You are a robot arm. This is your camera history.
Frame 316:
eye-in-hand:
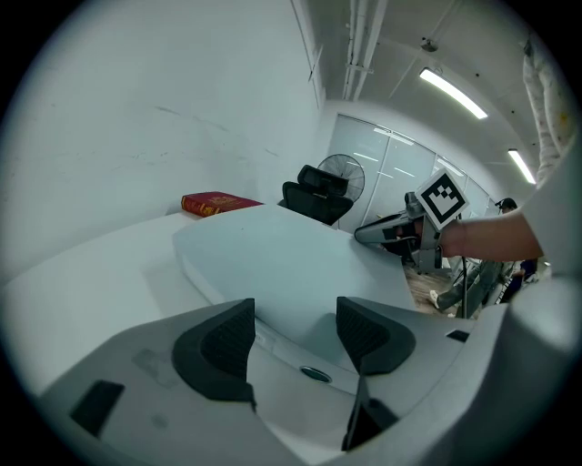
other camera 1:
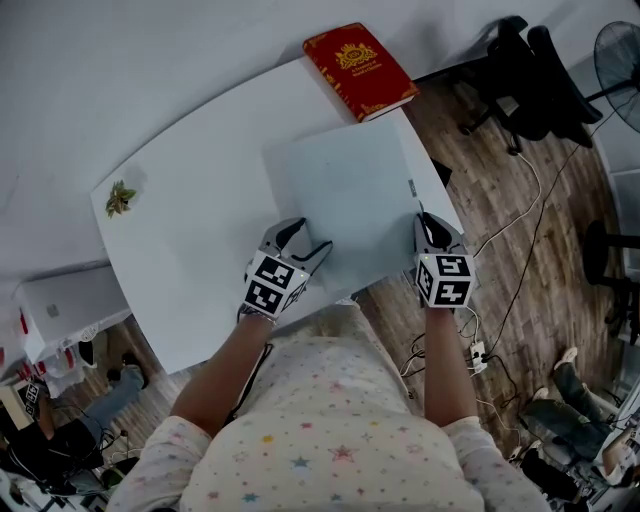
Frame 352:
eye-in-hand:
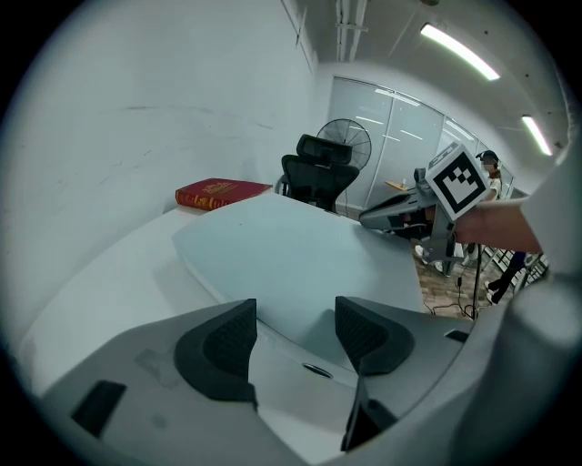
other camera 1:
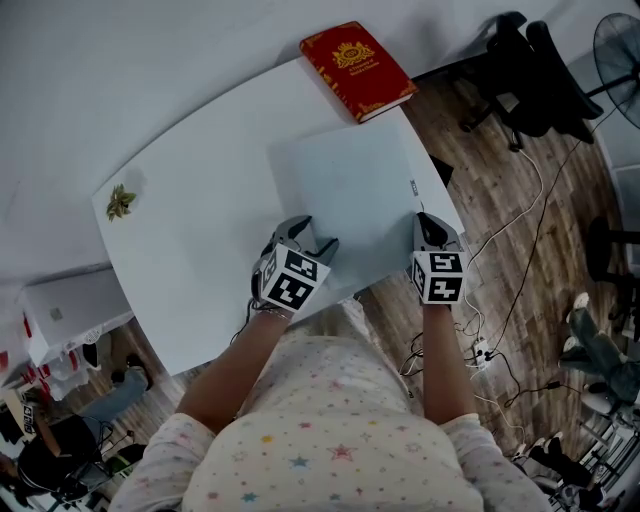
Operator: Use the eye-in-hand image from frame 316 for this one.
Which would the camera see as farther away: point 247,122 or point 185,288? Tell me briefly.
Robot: Point 247,122 is the farther one.
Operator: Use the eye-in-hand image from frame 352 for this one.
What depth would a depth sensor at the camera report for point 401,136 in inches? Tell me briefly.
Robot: 66.0 inches.
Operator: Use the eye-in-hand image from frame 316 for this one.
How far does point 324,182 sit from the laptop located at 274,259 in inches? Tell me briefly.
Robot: About 29.8 inches, straight-line.
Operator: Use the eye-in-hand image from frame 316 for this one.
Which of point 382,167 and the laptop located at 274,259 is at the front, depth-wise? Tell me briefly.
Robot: The laptop located at 274,259, I think.
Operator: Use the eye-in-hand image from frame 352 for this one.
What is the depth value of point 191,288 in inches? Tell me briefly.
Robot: Roughly 6.6 inches from the viewpoint.
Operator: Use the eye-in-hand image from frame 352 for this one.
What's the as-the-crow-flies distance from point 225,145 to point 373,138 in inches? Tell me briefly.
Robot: That's roughly 95.4 inches.
